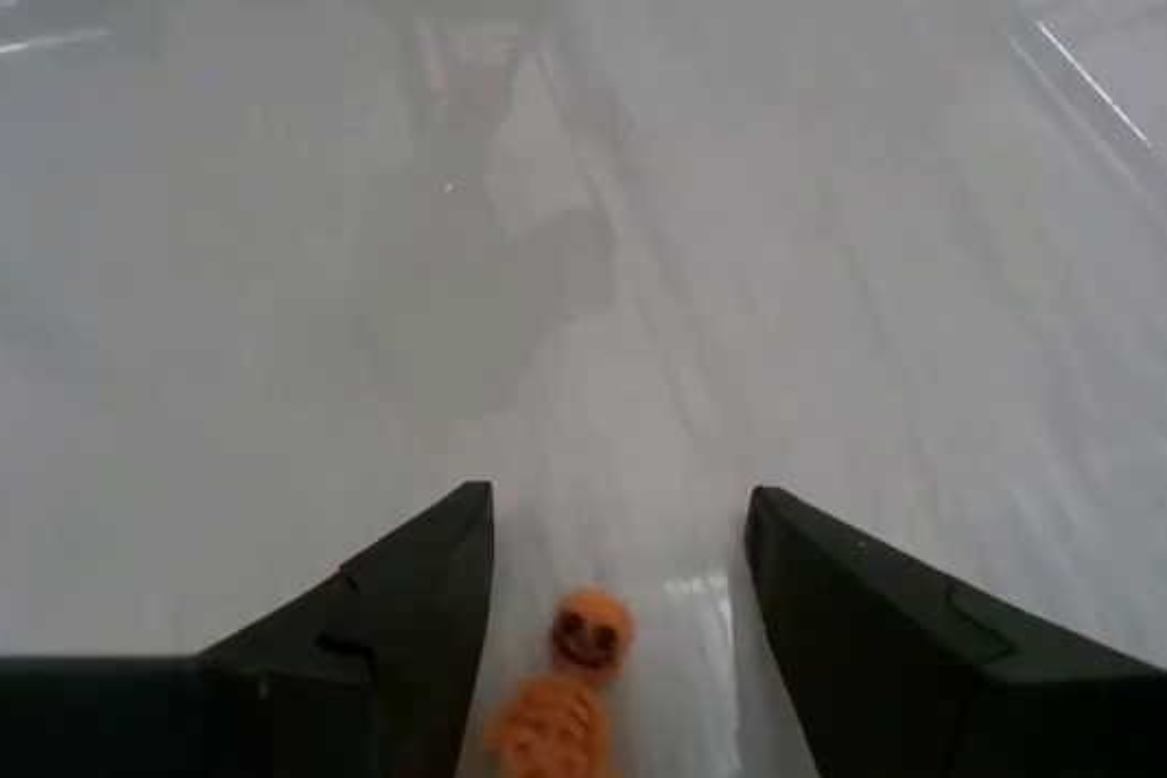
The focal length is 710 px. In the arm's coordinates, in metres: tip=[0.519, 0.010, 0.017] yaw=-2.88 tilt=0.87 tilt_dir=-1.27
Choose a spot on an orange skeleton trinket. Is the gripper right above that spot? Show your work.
Orange skeleton trinket: pixel (558, 698)
Where the gripper would land: (632, 516)
Error right in the image: about -0.011 m
Error up in the image: about -0.026 m
Image right, in the arm's axes = (cos(yaw), sin(yaw)) = (cos(-2.88), sin(-2.88)) = (-0.966, -0.259)
Image up, in the arm's axes = (-sin(yaw), cos(yaw)) = (0.259, -0.966)
Move = error right * image right + error up * image up = -0.011 * (-0.966, -0.259) + (-0.026) * (0.259, -0.966) = (0.004, 0.028) m
Goal = tip + move = (0.519, 0.010) + (0.004, 0.028) = (0.523, 0.038) m
Length of the move = sqrt(0.004^2 + 0.028^2) = 0.028 m
Lined up (within 0.02 m)? 0.028 >= 0.02, so no
